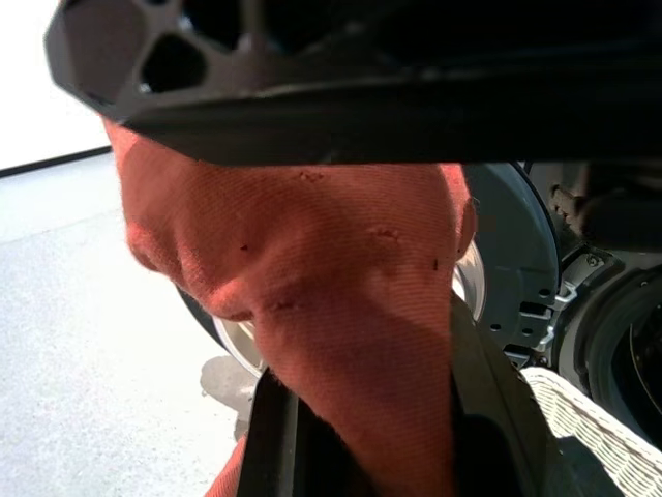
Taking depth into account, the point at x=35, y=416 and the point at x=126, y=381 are 15cm apart.
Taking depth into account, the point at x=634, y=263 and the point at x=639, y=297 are 3cm apart.
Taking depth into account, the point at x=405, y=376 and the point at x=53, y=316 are 102cm apart.
